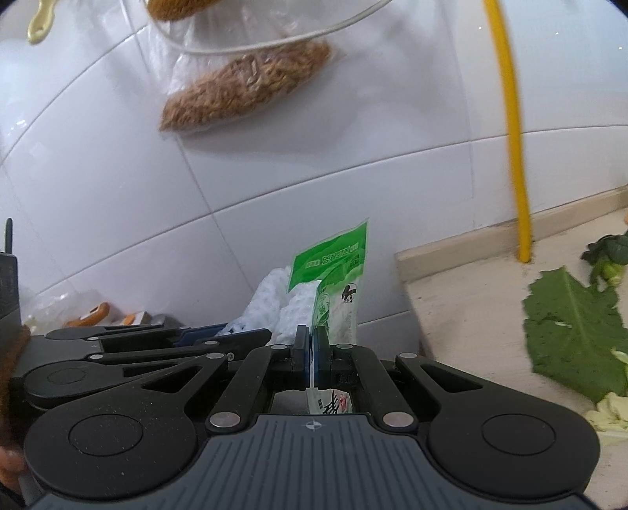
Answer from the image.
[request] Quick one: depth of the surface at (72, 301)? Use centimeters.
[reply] I'd say 40.5 cm.
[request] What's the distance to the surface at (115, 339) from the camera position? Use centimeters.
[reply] Close to 14.3 cm.
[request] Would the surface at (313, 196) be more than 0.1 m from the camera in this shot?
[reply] Yes
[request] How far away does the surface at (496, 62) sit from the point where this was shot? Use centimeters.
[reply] 23.3 cm from the camera.
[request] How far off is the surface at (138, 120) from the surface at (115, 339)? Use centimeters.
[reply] Straight line: 25.1 cm.
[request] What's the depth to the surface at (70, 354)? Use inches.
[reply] Estimated at 4.5 in.
